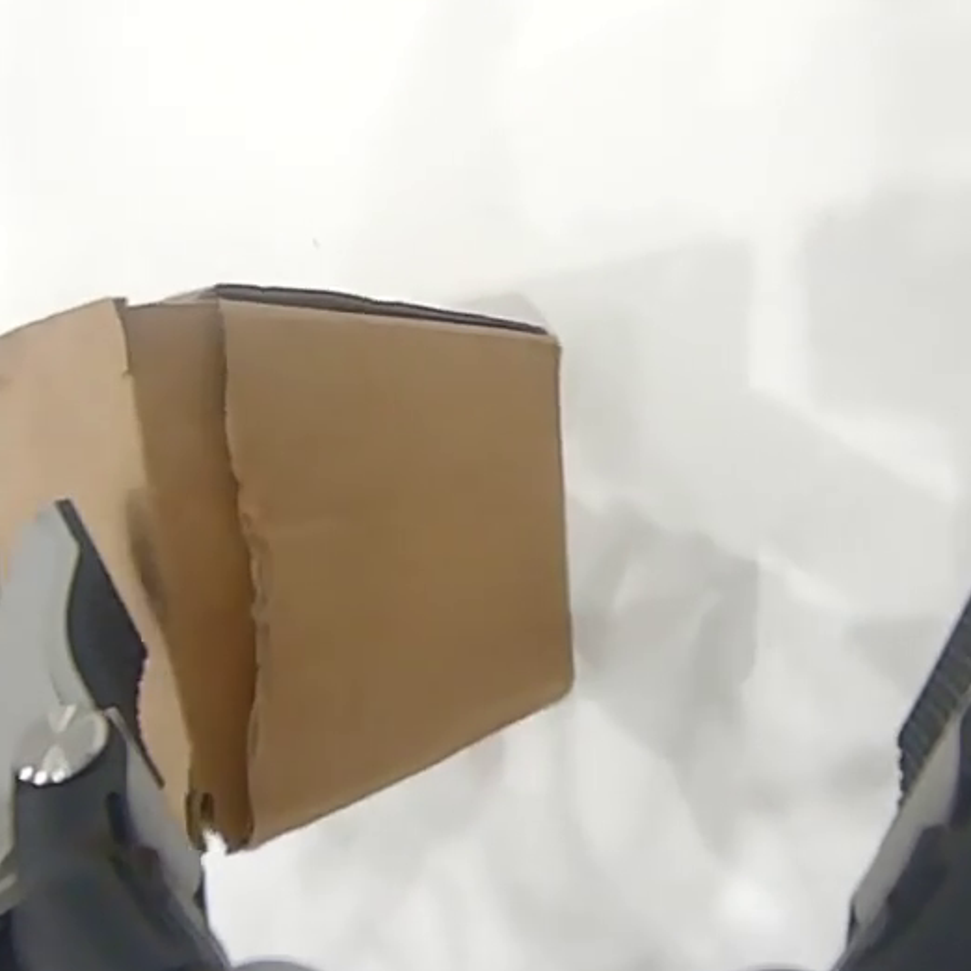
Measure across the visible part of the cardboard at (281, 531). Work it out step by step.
Physical span ≈ 8.0 cm
Endpoints: (257, 288), (311, 819)
Span in pixels = √((311 − 257)² + (819 − 288)²) = 534 px
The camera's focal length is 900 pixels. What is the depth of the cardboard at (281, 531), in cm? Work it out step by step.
Distance = focal length × physical span / span in pixels = 900 × 8.0 / 534 = 13.5 cm
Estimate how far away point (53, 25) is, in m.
0.315
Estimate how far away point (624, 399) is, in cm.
17.7
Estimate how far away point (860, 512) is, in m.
0.150
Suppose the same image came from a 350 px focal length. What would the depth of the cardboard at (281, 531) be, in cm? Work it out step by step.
Distance = focal length × physical span / span in pixels = 350 × 8.0 / 534 = 5.2 cm
